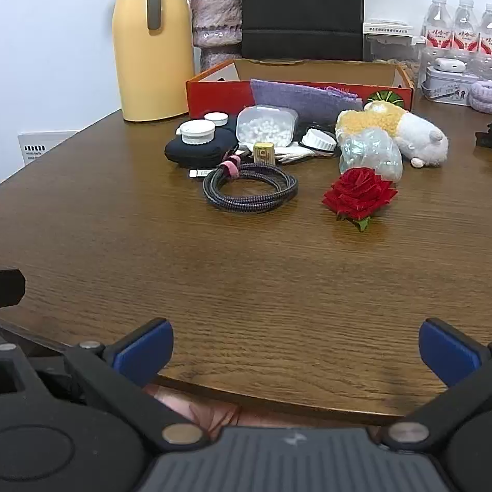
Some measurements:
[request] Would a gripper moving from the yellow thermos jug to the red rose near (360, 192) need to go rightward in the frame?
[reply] yes
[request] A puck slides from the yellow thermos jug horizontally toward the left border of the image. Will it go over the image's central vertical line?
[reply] no
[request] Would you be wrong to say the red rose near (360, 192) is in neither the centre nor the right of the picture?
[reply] yes
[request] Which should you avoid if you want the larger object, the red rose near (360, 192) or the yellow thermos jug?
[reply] the red rose
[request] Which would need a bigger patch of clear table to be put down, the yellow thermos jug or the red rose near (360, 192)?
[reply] the yellow thermos jug
